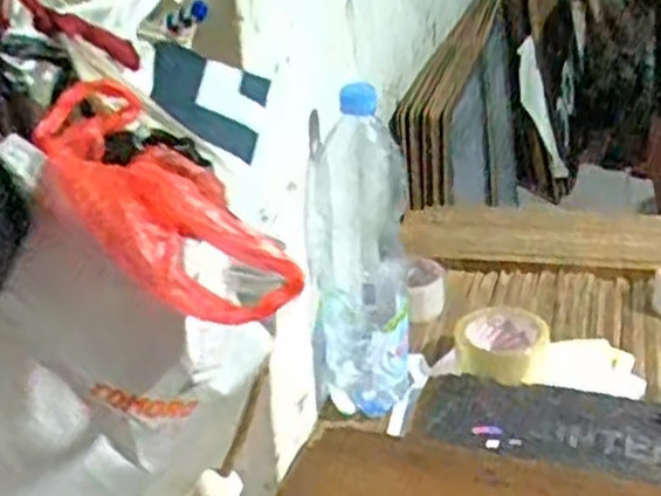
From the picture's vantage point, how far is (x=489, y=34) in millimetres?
2712

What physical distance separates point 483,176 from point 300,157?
168.3cm

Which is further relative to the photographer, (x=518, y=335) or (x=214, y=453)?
(x=518, y=335)

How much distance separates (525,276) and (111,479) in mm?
849

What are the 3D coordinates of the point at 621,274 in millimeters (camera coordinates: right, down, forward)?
(381, 34, 1211)

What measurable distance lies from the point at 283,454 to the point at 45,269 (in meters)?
0.528

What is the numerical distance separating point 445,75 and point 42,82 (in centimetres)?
155.4

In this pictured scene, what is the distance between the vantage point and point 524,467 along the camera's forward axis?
0.855 meters

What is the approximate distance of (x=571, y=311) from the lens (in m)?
1.095

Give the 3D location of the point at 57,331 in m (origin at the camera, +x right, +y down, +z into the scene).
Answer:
(-0.114, 0.035, 0.394)

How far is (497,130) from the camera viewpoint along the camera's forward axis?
8.784 feet

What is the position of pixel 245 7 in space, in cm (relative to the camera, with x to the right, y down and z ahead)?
(-6.2, -17.4, 67.8)

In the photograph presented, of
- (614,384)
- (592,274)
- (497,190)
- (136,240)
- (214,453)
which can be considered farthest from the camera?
(497,190)

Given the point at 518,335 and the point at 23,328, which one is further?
the point at 518,335

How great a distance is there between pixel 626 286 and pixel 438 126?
786 millimetres

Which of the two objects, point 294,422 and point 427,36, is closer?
point 294,422

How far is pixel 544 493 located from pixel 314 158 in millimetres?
364

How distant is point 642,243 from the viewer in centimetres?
127.0

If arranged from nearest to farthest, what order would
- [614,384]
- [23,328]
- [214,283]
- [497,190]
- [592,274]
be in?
[23,328]
[214,283]
[614,384]
[592,274]
[497,190]

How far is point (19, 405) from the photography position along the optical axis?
409 millimetres

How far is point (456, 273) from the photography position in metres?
1.236

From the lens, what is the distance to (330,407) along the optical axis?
0.955m

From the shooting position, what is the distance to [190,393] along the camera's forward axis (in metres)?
0.430
